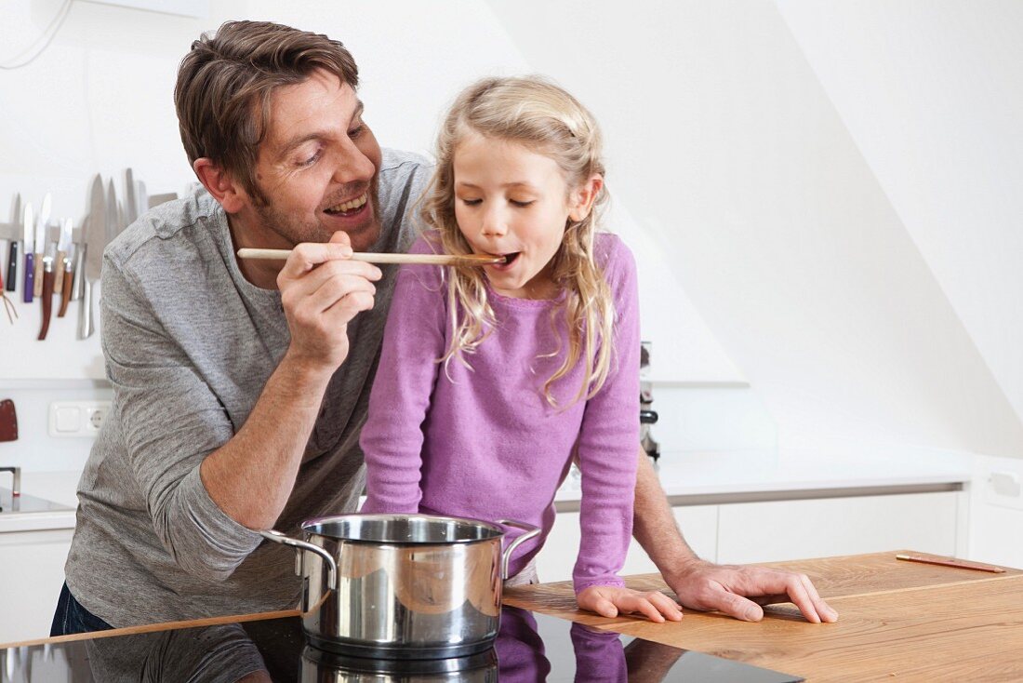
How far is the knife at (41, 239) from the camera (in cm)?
251.0
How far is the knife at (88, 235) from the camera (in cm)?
255.3
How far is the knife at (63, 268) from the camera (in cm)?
253.1
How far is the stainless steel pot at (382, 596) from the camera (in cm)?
89.9
